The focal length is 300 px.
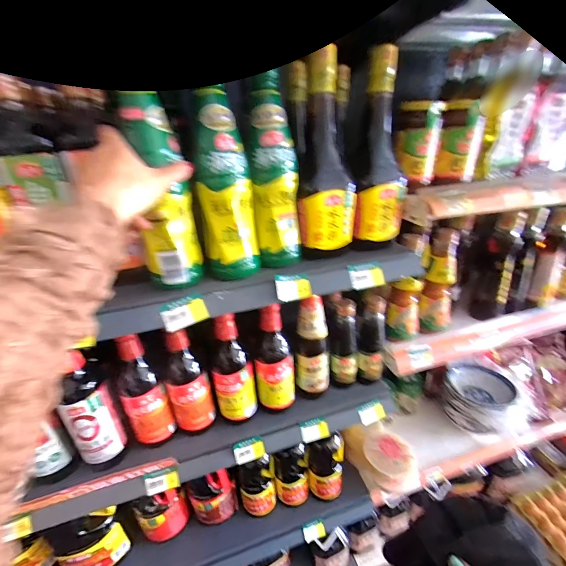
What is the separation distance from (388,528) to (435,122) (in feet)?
4.162

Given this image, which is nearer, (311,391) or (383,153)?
(383,153)

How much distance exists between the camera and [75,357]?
1.354ft

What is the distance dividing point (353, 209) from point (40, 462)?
23.70 inches

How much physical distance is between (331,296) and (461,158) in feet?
1.024

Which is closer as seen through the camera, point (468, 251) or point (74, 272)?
point (74, 272)

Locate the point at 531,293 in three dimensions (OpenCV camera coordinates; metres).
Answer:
(0.555, 0.023, 0.660)

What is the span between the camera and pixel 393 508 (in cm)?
96.9

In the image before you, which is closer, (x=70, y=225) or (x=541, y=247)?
(x=70, y=225)

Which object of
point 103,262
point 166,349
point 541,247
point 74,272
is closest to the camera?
point 74,272

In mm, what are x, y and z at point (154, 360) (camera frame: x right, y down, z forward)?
(-202, 123, 467)

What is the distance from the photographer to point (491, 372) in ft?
3.182

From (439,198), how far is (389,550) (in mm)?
494

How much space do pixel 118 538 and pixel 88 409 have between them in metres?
0.451

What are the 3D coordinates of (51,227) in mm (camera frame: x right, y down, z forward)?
(-159, -38, 203)

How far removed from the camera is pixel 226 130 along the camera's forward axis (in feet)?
1.105

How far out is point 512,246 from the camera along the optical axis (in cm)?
59.4

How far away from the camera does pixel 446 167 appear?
0.468m

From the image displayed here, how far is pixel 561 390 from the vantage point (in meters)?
1.033

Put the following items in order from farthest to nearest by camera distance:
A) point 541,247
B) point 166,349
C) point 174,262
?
point 541,247
point 166,349
point 174,262

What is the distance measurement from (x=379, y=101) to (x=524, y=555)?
0.527 metres

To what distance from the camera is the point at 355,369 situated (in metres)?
0.597

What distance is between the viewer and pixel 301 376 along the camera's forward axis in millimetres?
571
